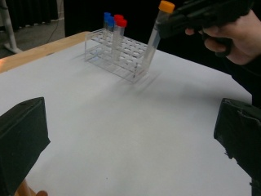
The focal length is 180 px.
camera depth of pixel <222, 12> - 0.26 m.
farther object (pixel <134, 160> | pixel <233, 118>) - Pixel <134, 160>.
proximity winner pixel <159, 155> vs pixel <46, 71> - Pixel <159, 155>.
